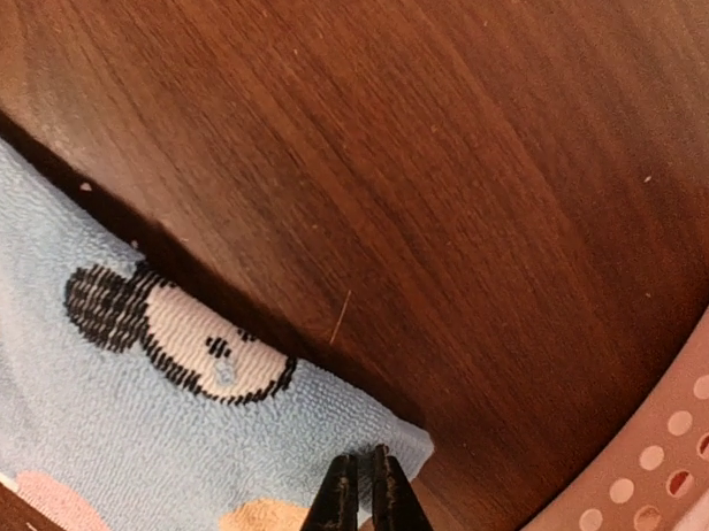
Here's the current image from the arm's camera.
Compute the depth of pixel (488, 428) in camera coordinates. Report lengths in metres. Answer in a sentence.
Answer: The depth of pixel (488, 428) is 0.11 metres.
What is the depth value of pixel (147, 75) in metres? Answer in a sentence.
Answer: Pixel (147, 75) appears at a camera distance of 0.08 metres.
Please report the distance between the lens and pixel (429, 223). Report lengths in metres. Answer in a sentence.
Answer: From where the picture was taken, pixel (429, 223) is about 0.09 metres away.
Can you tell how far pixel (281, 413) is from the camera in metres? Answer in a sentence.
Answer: The range from the camera to pixel (281, 413) is 0.09 metres.
